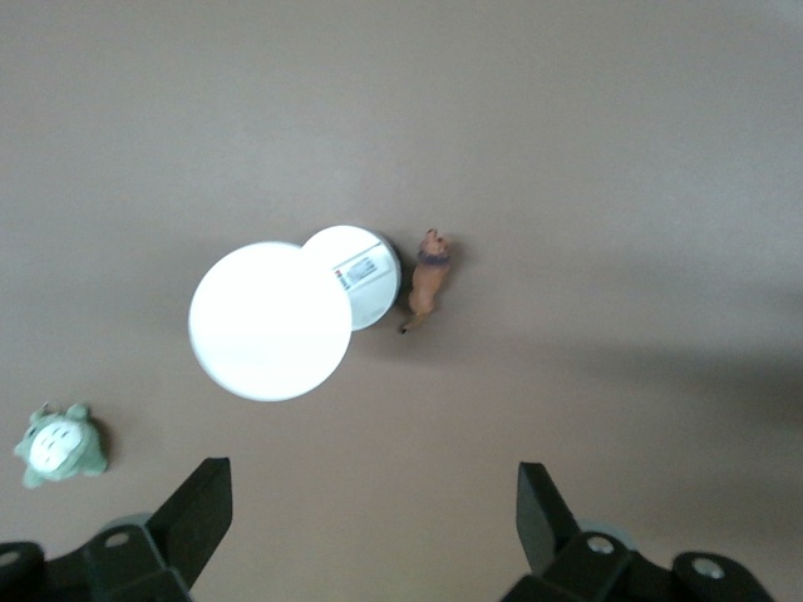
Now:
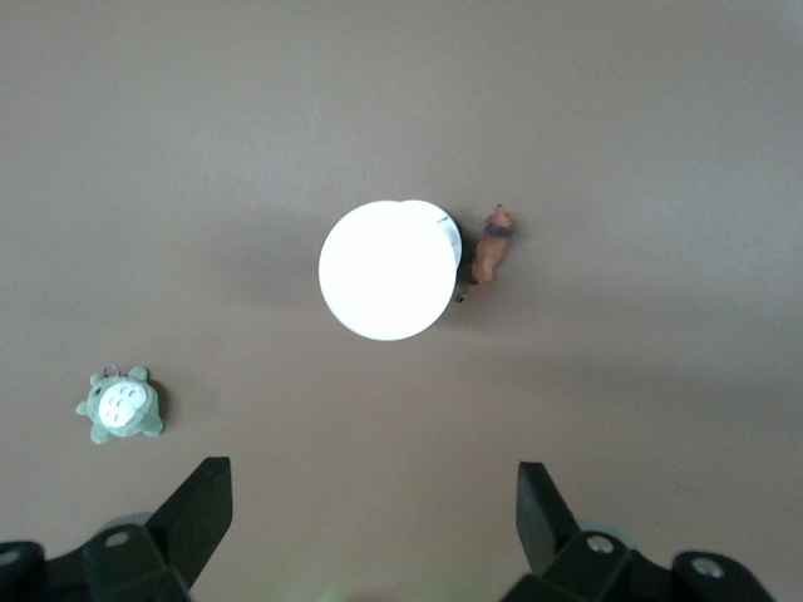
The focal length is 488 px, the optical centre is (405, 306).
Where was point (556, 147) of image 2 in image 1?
[501, 159]
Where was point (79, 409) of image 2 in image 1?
[17, 450]
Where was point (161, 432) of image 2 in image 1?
[104, 470]
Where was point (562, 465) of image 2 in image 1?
hidden
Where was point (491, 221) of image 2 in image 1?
[422, 248]
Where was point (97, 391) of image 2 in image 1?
[31, 432]
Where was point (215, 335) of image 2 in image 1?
[151, 370]
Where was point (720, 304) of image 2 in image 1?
[696, 329]
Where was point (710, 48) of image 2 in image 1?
[673, 39]
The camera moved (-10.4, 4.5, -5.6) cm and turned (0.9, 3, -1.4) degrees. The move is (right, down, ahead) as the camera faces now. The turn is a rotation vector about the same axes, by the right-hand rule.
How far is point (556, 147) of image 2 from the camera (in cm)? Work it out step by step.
Match in image 1: (501, 159)
Lens distortion: small
Corrected for the turn = (501, 159) rotated by (-0.9, -3, 1.4) degrees = (478, 171)
Shift in x = 478 - 556 = -78 px
Pixels from centre = 478 - 405 = 73 px
Depth = (focal length × move right - pixels from centre × move ahead) / shift = (488 × (-10.4) - 73 × (-5.6)) / (-78) = (-5075.2 - (-408.8)) / (-78) = -4666.4 / (-78) = 59.8 cm
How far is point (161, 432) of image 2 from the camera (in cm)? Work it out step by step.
Match in image 1: (104, 470)
Lens distortion: small
Corrected for the turn = (104, 470) rotated by (-0.9, -3, 1.4) degrees = (61, 476)
Shift in x = 61 - 161 = -100 px
Pixels from centre = 61 - 405 = -344 px
Depth = (focal length × move right - pixels from centre × move ahead) / shift = (488 × (-10.4) - (-344) × (-5.6)) / (-100) = (-5075.2 - 1926.4) / (-100) = -7001.6 / (-100) = 70.0 cm
